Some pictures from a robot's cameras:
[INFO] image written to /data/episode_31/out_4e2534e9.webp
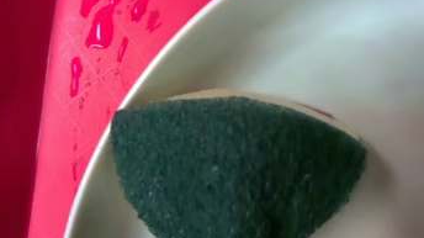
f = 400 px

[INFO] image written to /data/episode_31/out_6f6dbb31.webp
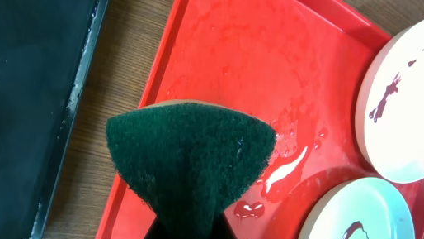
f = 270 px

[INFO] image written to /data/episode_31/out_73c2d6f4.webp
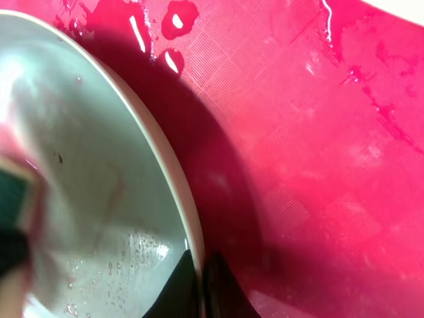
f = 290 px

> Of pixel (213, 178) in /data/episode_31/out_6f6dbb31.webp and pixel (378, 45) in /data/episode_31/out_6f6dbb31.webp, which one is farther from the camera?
pixel (378, 45) in /data/episode_31/out_6f6dbb31.webp
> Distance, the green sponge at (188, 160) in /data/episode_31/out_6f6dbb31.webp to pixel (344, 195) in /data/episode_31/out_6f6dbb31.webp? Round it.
about 29 centimeters
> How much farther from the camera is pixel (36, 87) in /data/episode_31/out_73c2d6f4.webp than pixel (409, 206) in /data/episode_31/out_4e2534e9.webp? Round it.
3 centimeters
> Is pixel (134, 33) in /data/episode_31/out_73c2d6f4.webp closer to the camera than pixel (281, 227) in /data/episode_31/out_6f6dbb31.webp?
yep
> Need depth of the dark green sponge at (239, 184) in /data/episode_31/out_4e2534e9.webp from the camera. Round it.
about 7 centimeters
